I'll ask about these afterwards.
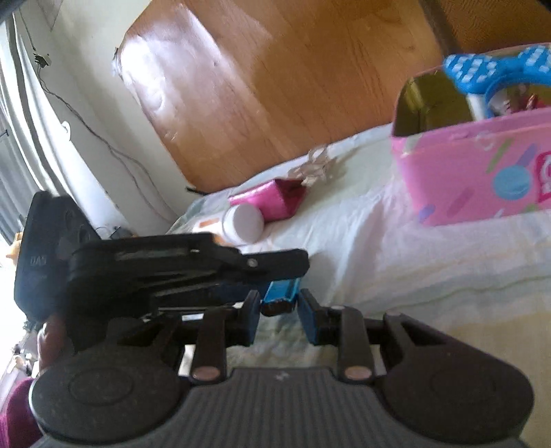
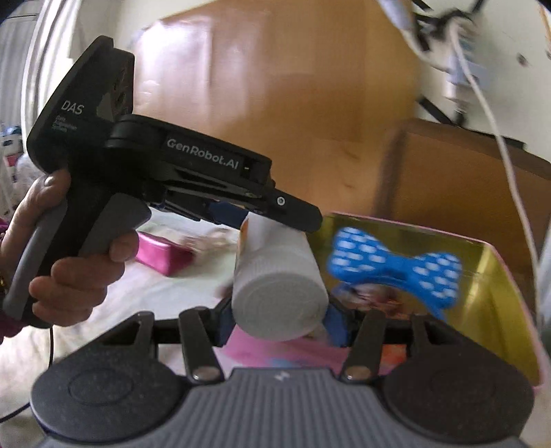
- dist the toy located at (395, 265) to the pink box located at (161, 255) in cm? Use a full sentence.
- In the real scene, the toy located at (395, 265) and the pink box located at (161, 255) are separated by 32.2 cm, point to point.
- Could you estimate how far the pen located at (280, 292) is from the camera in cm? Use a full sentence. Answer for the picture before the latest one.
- The camera depth at the pen located at (280, 292) is 15.4 cm.
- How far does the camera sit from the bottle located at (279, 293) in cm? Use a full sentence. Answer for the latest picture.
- The camera is separated from the bottle located at (279, 293) by 11.0 cm.
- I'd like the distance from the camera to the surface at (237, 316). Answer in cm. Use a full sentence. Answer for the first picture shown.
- From the lens, the surface at (237, 316) is about 9.5 cm away.
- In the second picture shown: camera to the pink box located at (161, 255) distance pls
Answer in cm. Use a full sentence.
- The distance from the camera to the pink box located at (161, 255) is 35.9 cm.
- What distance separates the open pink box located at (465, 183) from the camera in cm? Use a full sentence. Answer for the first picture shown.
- The open pink box located at (465, 183) sits 13.3 cm from the camera.
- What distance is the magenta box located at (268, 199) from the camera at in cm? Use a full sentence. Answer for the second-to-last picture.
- Looking through the camera, the magenta box located at (268, 199) is about 32.5 cm away.
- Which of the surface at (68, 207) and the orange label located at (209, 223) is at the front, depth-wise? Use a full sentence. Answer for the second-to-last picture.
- Depth-wise, of the surface at (68, 207) and the orange label located at (209, 223), the nearer is the surface at (68, 207).
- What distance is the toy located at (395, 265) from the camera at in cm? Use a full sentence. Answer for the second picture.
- From the lens, the toy located at (395, 265) is about 26.0 cm away.
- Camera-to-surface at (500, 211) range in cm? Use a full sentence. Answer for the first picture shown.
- The surface at (500, 211) appears at a camera distance of 12.9 cm.
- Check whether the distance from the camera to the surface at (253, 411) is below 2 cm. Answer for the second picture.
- No
